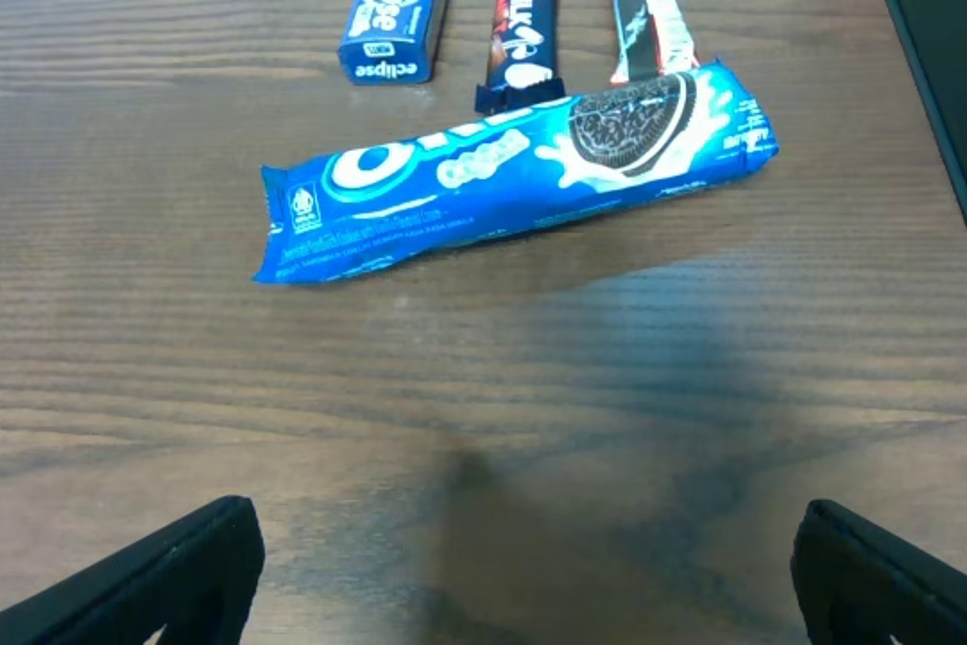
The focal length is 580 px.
Tell me how to nudge the arm so it's aiming right at the blue Oreo packet at pixel (563, 160).
Right by 14 mm / up by 36 mm.
Is the blue Oreo packet at pixel (563, 160) still farther away than 50 mm along the line the tool tip is pointing?
Yes.
